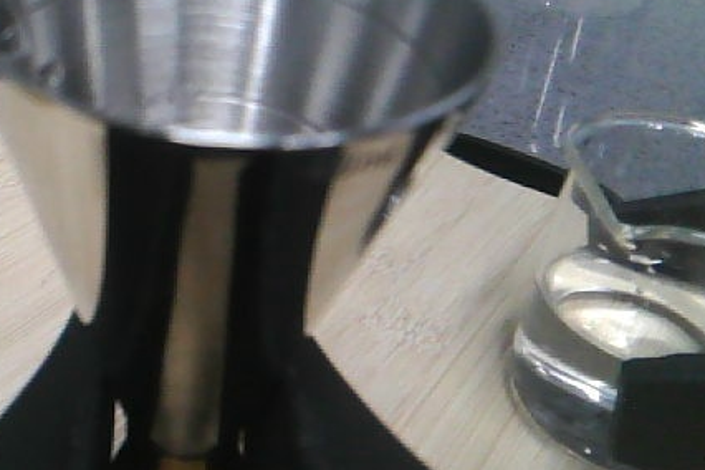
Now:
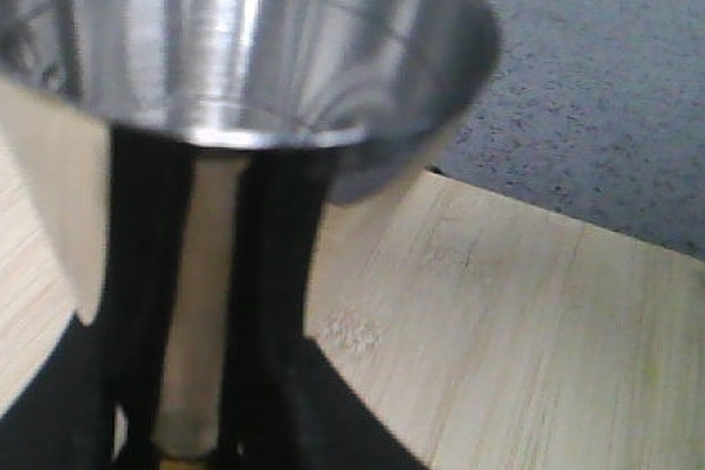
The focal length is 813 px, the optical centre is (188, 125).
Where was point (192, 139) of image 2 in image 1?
moved
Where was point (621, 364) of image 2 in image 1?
out of view
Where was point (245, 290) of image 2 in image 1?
on the gripper
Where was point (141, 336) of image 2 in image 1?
on the gripper
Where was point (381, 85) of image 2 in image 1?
moved
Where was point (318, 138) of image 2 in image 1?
moved
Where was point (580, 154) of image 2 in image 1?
out of view
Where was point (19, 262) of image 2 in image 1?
hidden
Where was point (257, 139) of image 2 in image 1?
moved
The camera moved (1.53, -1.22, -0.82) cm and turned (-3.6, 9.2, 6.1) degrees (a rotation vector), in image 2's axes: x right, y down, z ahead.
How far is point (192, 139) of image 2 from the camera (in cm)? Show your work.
Match in image 1: it moved, so can't triangulate
Depth by eye ~ 6.3 cm
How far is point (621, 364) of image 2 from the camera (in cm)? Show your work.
Match in image 1: out of view, so can't triangulate
Depth by eye ~ 21.6 cm
